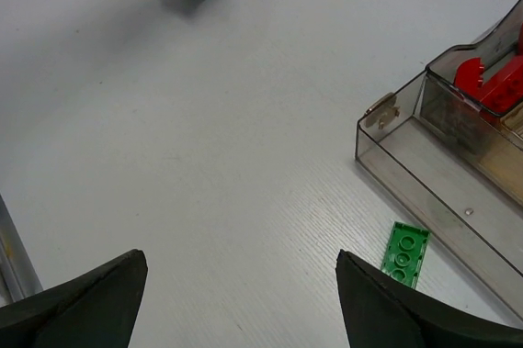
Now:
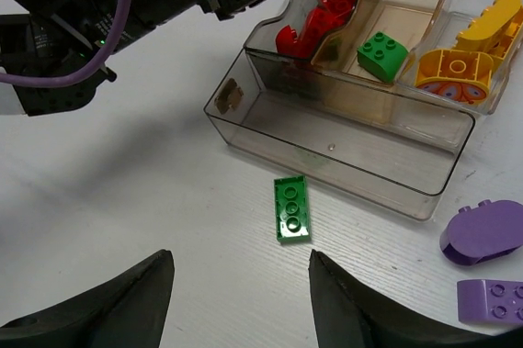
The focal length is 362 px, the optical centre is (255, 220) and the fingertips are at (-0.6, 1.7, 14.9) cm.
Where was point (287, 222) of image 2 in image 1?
[392, 273]
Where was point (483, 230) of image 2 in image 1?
out of view
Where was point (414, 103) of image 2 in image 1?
out of view
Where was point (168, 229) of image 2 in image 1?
[260, 217]
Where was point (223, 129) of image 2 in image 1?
[362, 143]
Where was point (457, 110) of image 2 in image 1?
out of view
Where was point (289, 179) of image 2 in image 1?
[412, 228]
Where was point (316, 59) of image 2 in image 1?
[507, 116]
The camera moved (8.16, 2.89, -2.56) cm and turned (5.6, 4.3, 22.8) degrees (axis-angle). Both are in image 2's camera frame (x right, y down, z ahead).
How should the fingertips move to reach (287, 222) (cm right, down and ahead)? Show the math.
Same point in image 1: (392, 273)
Lens distortion: small
Corrected for the turn = (392, 273) rotated by (-5.6, -4.3, -22.8) degrees = (380, 255)
Shift in x = 380 - 287 = 93 px
Pixels from centre = 380 - 255 = 125 px
Depth = (focal length * move right - pixels from centre * move ahead) / shift = (362 * 8.16 - 125 * (-2.56)) / 93 = (2953.92 - (-320)) / 93 = 3273.92 / 93 = 35.2 cm
Right of the camera = (x - centre x) * depth / focal length = (287 - 255) * 35.2 / 362 = 3.1 cm
Down from the camera = (y - centre y) * depth / focal length = (222 - 220) * 35.2 / 362 = 0.2 cm
Offset = (right, down, depth) - fingertips = (3.1, 0.2, 35.2) - (-0.6, 1.7, 14.9) = (3.7, -1.5, 20.3) cm
Between the fingers? no
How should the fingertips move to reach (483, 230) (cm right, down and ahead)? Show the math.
Same point in image 1: out of view, so can't triangulate
Estimated depth: about 27.7 cm
Right of the camera: about 17.7 cm
Down from the camera: about 0.8 cm
Offset = (right, down, depth) - fingertips = (17.7, 0.8, 27.7) - (-0.6, 1.7, 14.9) = (18.3, -0.9, 12.8) cm
Between the fingers? no
